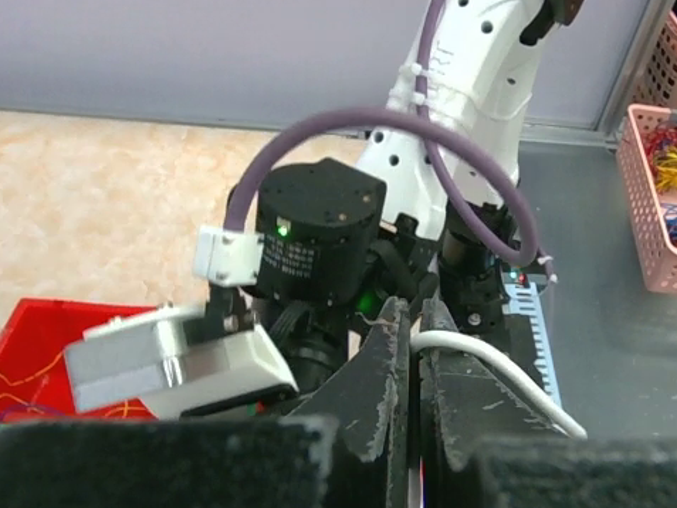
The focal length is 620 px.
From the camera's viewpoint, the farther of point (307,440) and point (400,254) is point (400,254).
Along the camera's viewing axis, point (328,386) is 0.093 m out.
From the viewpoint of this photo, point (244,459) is 0.034 m away.
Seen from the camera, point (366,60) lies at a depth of 0.871 m.
